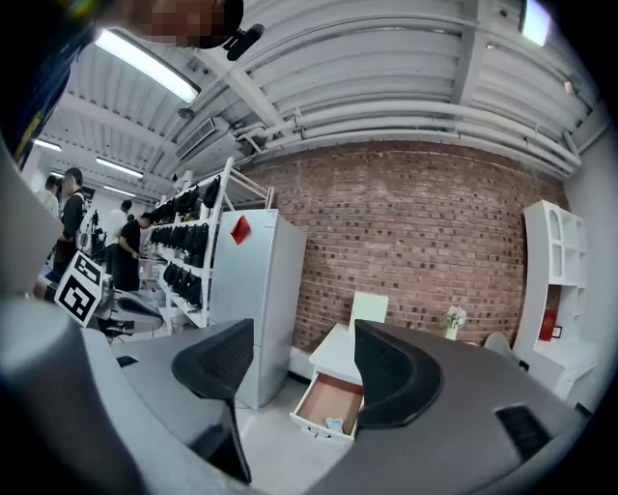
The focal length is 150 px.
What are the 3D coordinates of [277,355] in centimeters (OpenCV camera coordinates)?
(-25.0, 86.4, 99.8)

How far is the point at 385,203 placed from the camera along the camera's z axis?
44.41 inches

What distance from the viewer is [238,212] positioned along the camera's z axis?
923mm

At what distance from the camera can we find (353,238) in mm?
1208

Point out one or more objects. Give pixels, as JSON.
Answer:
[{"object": "drawer", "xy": [328, 404]}]

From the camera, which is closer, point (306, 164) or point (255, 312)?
point (255, 312)

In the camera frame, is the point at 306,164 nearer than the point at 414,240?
No

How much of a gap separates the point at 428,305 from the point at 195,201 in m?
2.201

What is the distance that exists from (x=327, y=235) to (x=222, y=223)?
0.870 meters

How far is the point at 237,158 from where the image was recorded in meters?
1.703

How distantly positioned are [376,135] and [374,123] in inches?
8.08

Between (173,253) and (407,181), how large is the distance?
2.527 metres

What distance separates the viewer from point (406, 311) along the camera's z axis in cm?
97.2

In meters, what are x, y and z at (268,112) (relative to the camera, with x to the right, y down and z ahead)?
(-0.407, -1.366, 1.149)

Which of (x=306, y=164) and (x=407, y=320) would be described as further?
(x=306, y=164)

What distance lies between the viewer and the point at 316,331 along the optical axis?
4.048ft

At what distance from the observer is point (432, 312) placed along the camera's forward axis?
0.884m

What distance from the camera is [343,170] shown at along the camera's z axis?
4.291 ft
